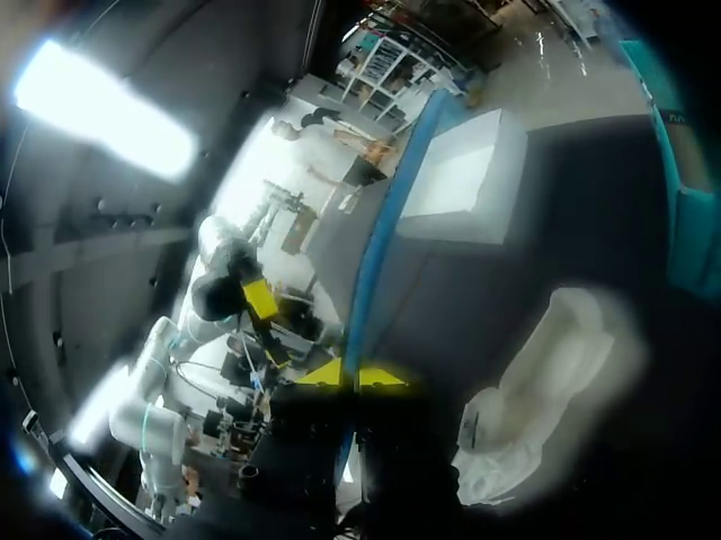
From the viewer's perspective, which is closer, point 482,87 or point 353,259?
point 353,259

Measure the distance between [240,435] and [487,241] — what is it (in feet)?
18.07

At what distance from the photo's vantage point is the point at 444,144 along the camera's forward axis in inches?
20.38

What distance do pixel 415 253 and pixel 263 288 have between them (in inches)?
18.77

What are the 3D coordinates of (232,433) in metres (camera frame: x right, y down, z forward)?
(-2.461, 3.290, 3.575)

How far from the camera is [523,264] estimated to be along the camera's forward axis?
0.31 meters

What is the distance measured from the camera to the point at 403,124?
405.4cm

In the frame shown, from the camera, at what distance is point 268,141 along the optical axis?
3.85 metres

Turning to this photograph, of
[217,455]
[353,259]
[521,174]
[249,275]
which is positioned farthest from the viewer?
[217,455]

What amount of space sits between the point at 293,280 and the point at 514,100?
14.298ft

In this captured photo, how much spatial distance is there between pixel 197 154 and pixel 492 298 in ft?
14.77

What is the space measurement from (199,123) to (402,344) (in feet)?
14.19

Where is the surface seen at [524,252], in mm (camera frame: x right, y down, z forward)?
(279, -33, 314)

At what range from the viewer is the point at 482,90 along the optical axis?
203.2 cm

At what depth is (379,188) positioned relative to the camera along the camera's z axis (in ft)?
4.02

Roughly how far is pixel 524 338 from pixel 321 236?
2.03 meters

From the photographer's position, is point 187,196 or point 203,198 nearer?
point 187,196

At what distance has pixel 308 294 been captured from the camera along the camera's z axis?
4973 millimetres

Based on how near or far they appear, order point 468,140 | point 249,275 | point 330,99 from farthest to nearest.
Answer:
point 330,99
point 468,140
point 249,275

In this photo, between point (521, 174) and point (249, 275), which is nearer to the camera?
point (249, 275)

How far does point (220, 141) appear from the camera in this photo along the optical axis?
348.0cm

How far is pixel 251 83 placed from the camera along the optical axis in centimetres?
324.4

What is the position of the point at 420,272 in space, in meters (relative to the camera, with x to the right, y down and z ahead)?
(0.166, 0.000, 0.569)
